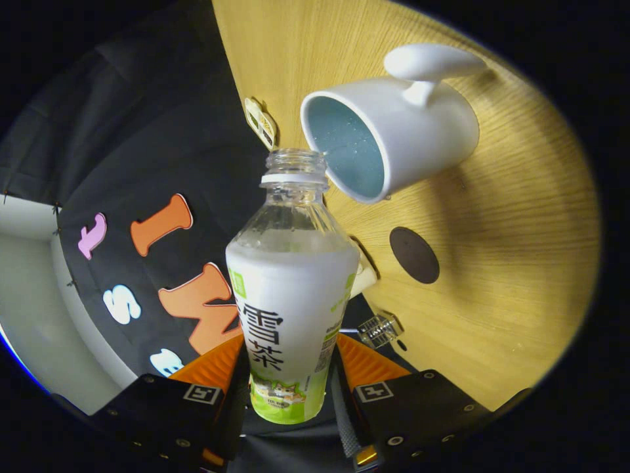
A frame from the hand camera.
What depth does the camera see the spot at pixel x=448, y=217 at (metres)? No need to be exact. 0.20 metres.
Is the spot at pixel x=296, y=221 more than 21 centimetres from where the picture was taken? Nope.
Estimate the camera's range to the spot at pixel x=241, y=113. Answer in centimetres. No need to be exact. 72 centimetres.
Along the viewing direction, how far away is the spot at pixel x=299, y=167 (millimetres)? 87 millimetres.
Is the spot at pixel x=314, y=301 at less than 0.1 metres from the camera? Yep.
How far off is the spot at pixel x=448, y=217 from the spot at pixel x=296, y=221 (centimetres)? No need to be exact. 19 centimetres.
